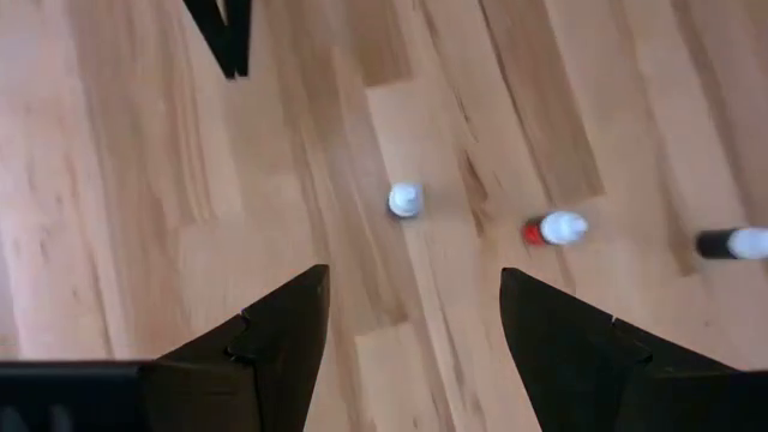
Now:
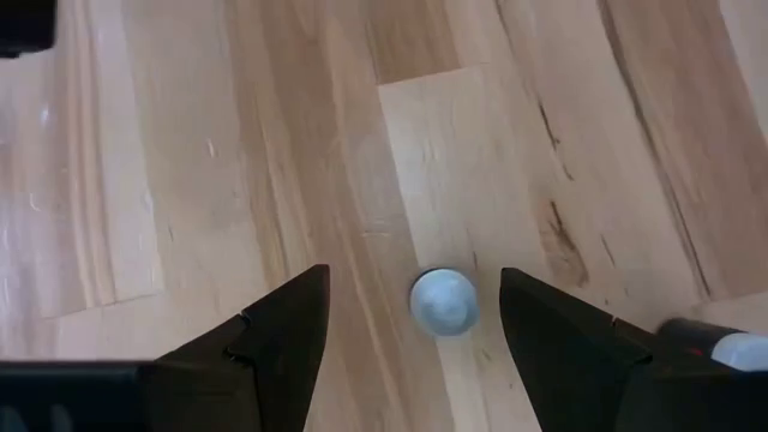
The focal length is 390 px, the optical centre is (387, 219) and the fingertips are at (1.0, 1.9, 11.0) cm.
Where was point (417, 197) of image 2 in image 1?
[391, 158]
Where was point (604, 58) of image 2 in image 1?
[490, 61]
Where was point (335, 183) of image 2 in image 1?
[344, 151]
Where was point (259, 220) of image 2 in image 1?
[299, 171]
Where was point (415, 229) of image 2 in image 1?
[391, 177]
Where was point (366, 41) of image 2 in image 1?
[357, 61]
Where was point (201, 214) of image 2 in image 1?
[265, 167]
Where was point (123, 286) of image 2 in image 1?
[216, 207]
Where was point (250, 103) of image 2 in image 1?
[290, 102]
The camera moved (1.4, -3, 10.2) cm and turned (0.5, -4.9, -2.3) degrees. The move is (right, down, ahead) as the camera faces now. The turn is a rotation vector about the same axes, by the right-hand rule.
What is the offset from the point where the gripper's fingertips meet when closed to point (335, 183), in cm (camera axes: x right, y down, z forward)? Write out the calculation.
Same point in image 1: (344, 151)
Lens distortion: small
Corrected for the turn = (344, 151) rotated by (-0.5, 4.9, 2.3) degrees = (380, 154)
Shift in x = 380 - 335 = 45 px
Pixels from centre = 380 - 387 = -7 px
Depth = (focal length * move right - pixels from centre * move ahead) / shift = (390 * 1.4 - (-7) * 10.2) / 45 = (546 - (-71.4)) / 45 = 617.4 / 45 = 13.7 cm
Right of the camera = (x - centre x) * depth / focal length = (335 - 387) * 13.7 / 390 = -1.8 cm
Down from the camera = (y - centre y) * depth / focal length = (183 - 219) * 13.7 / 390 = -1.3 cm
From the fingertips = (right, down, depth) - fingertips = (-1.8, -1.3, 13.7) - (1.0, 1.9, 11.0) = (-2.8, -3.2, 2.7) cm
Is that point where the fingertips would close? no
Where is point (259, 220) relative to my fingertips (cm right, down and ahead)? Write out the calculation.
Same point in image 1: (299, 171)
Lens distortion: small
Corrected for the turn = (299, 171) rotated by (-0.5, 4.9, 2.3) degrees = (335, 172)
Shift in x = 335 - 259 = 76 px
Pixels from centre = 335 - 387 = -52 px
Depth = (focal length * move right - pixels from centre * move ahead) / shift = (390 * 1.4 - (-52) * 10.2) / 76 = (546 - (-530.4)) / 76 = 1076.4 / 76 = 14.2 cm
Right of the camera = (x - centre x) * depth / focal length = (259 - 387) * 14.2 / 390 = -4.7 cm
Down from the camera = (y - centre y) * depth / focal length = (220 - 219) * 14.2 / 390 = 0.0 cm
From the fingertips = (right, down, depth) - fingertips = (-4.7, 0.0, 14.2) - (1.0, 1.9, 11.0) = (-5.7, -1.9, 3.2) cm
Is that point where the fingertips would close? no
